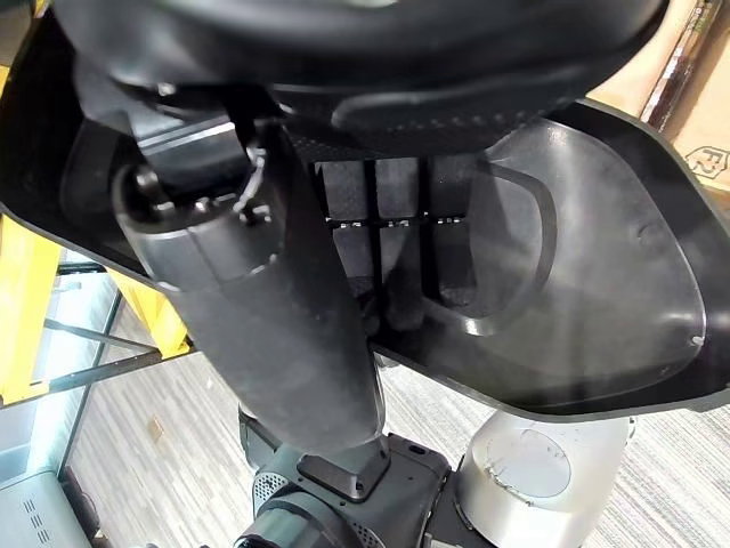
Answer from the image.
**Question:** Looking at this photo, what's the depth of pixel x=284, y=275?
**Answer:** 0.061 m

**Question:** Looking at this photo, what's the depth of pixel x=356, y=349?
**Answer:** 0.081 m

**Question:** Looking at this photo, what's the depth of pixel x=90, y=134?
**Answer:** 0.193 m

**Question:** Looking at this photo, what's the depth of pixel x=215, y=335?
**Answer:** 0.064 m

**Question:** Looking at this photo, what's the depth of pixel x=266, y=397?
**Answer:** 0.076 m

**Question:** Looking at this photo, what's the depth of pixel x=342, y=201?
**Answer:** 0.113 m

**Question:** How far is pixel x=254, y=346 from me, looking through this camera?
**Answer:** 0.067 m

